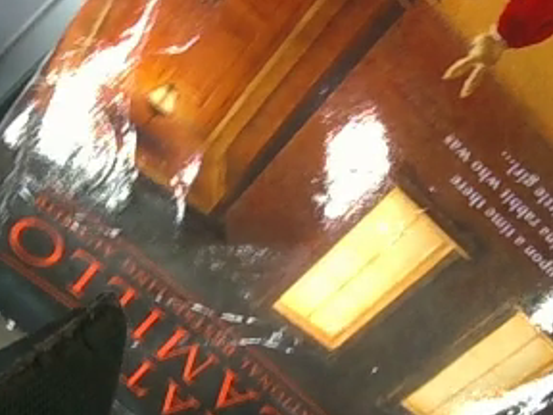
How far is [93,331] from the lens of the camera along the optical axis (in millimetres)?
136

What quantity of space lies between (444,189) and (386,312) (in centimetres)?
3.1

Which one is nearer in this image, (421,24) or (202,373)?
(421,24)

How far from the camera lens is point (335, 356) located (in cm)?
16.7

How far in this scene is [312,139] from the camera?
0.148 metres

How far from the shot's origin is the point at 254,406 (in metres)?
0.180

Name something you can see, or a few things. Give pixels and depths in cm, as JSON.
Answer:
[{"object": "glossy paperback book", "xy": [488, 81], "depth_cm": 13.2}]

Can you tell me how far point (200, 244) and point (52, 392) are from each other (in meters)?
0.056

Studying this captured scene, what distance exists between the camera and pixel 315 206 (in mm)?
153

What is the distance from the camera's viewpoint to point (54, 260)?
0.182 metres

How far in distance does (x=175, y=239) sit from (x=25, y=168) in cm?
3.7

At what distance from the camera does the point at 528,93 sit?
13.1cm

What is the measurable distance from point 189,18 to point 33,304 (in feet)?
0.275

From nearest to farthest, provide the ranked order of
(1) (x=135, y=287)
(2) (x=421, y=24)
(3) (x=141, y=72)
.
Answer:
(2) (x=421, y=24) → (3) (x=141, y=72) → (1) (x=135, y=287)

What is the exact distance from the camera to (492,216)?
142 mm

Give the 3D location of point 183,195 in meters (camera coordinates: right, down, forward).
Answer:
(-0.019, -0.003, 0.163)

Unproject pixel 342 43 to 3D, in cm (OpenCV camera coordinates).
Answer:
(1.2, -3.0, 13.9)

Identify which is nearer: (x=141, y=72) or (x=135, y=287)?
(x=141, y=72)
